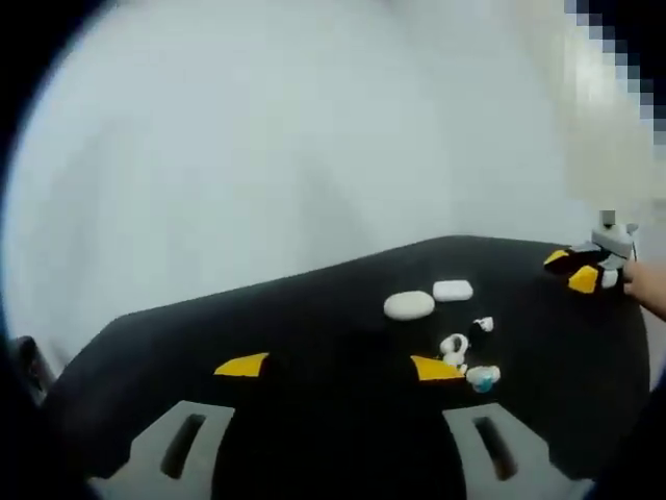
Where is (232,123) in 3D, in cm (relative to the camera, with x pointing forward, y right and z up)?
(43.0, -26.9, 33.0)

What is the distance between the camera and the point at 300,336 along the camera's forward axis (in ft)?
0.822

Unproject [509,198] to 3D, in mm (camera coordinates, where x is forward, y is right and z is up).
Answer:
(582, 588, 199)

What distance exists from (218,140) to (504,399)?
2.140 ft

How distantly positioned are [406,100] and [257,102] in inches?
21.89

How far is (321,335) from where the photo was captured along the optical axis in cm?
24.8

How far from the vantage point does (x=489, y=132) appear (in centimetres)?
56.1

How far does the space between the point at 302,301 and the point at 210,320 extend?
16.6 centimetres

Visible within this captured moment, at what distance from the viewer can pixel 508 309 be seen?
0.214 m

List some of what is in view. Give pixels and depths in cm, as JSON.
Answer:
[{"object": "black table", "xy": [311, 334], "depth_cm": 25.3}, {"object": "white backdrop", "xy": [311, 156], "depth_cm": 54.5}]

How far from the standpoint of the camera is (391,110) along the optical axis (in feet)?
2.114

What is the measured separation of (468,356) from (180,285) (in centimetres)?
57.2

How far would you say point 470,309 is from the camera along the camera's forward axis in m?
0.241

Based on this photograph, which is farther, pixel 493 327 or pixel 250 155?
pixel 250 155

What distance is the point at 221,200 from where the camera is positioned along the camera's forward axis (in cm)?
45.4

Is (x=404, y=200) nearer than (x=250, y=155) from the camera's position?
No

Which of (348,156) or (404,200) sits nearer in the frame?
(348,156)

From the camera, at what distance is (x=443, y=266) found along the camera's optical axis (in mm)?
443
